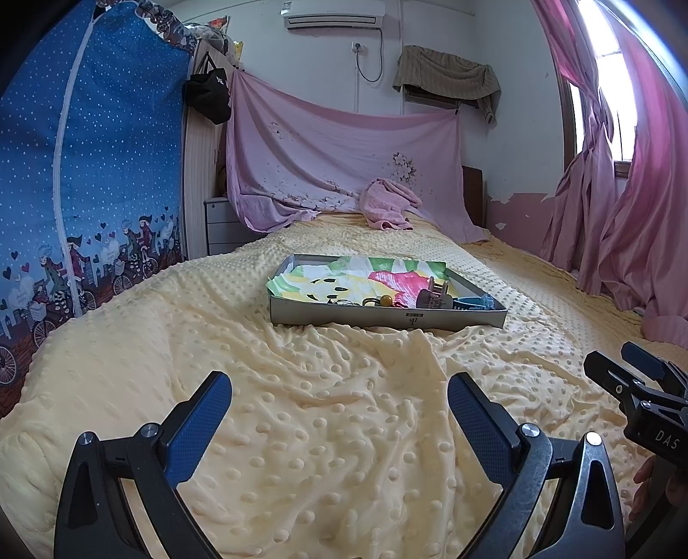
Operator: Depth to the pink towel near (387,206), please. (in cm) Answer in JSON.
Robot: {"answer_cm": 131.4}
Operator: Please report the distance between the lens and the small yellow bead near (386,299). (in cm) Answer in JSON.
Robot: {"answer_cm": 37.3}
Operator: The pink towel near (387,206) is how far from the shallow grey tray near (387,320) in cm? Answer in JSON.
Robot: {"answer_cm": 113.2}
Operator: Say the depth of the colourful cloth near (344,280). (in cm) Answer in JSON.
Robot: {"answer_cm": 50.2}
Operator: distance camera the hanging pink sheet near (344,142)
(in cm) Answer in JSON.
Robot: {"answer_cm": 157.5}
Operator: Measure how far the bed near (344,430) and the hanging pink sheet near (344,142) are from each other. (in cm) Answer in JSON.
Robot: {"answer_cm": 181.5}
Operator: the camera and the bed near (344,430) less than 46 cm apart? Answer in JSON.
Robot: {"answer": true}
